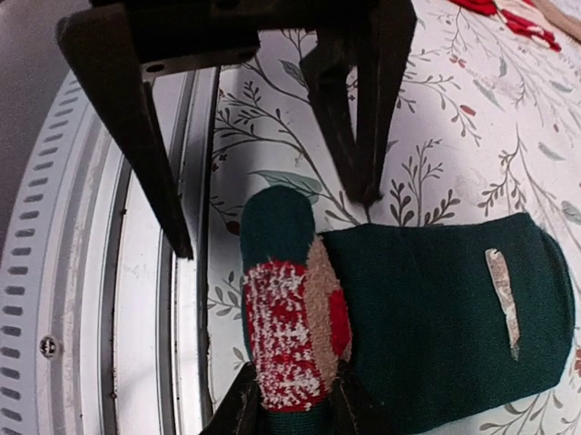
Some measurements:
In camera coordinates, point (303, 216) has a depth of 0.096 m.
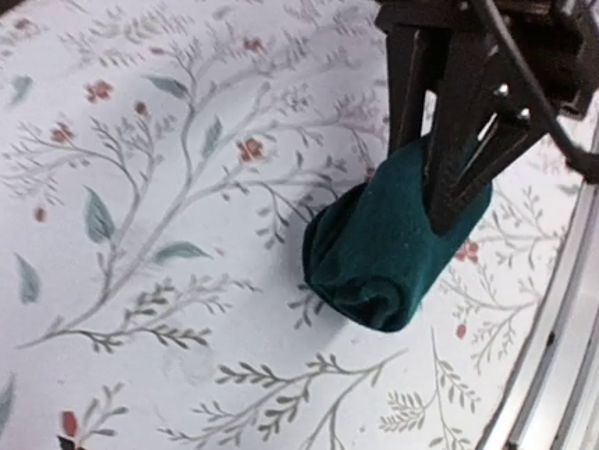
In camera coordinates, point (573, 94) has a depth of 0.166 m.
